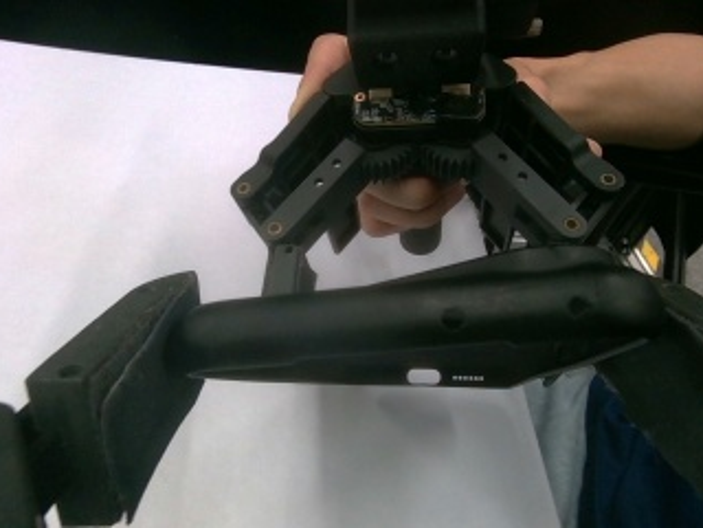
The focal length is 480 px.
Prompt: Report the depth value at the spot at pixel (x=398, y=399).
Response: 23.5 cm

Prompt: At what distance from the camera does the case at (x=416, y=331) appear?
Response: 7.7 cm

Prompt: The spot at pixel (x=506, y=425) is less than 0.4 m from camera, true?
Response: yes

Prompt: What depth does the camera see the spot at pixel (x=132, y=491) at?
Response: 7.2 cm

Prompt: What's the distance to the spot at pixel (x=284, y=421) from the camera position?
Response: 22.0 cm

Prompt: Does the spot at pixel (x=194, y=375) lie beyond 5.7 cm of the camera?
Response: yes

